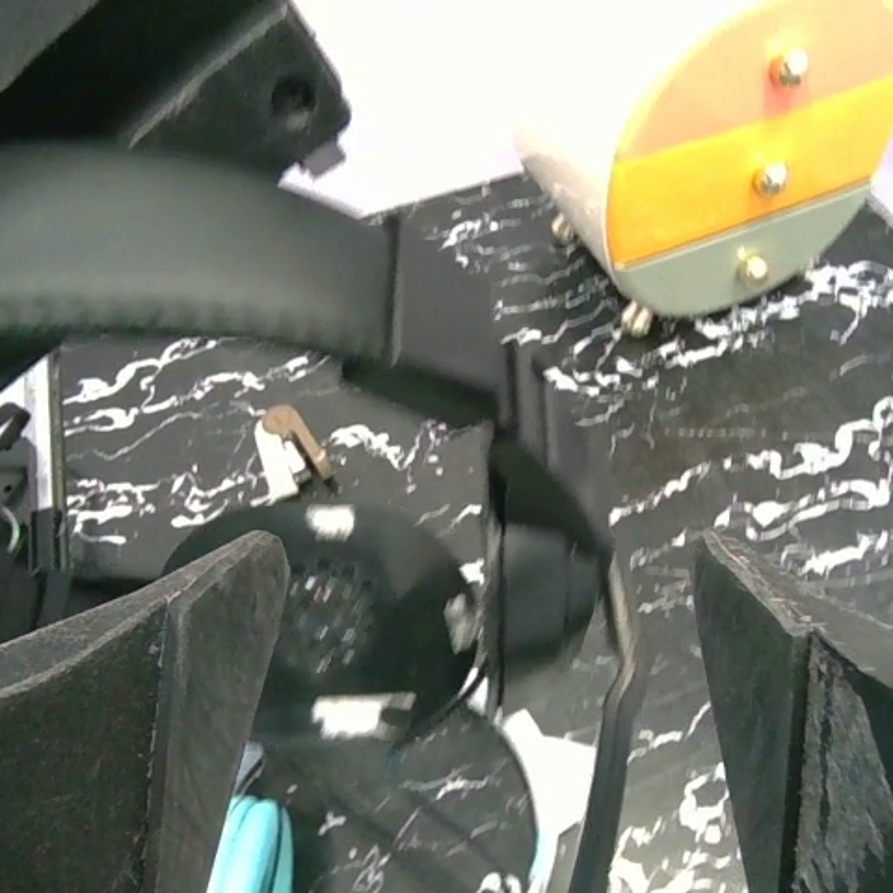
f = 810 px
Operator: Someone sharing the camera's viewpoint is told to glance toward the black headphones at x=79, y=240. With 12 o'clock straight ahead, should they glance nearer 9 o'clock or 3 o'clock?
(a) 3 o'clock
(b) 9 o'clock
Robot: (b)
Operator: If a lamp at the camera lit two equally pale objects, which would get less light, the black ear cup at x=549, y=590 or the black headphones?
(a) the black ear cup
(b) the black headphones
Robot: (a)
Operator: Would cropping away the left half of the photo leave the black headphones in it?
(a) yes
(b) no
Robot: (b)
